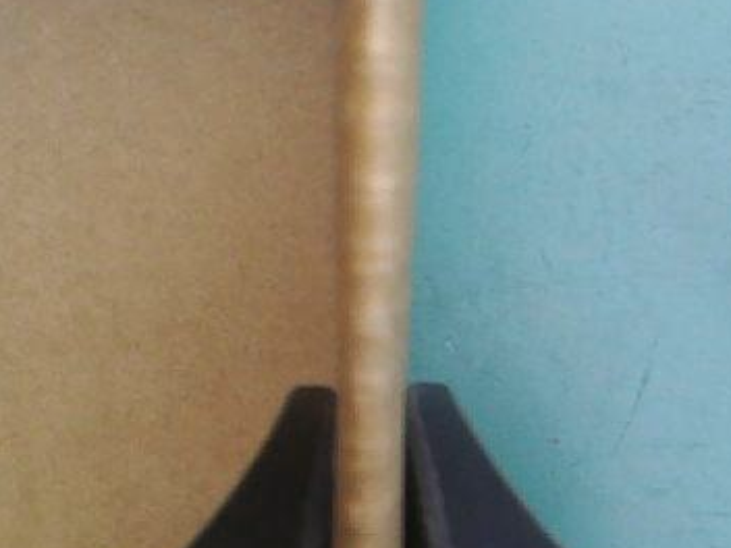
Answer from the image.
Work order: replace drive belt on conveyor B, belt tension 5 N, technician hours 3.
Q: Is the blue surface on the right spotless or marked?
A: Marked with scratches and specks
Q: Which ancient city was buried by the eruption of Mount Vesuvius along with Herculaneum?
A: Pompeii
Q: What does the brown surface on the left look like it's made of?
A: It looks like cardboard or fibreboard.
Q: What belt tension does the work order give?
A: The work order gives a belt tension of 5 N.
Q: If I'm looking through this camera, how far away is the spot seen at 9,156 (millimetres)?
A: About 168 mm.
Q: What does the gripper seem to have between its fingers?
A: A long tan rod
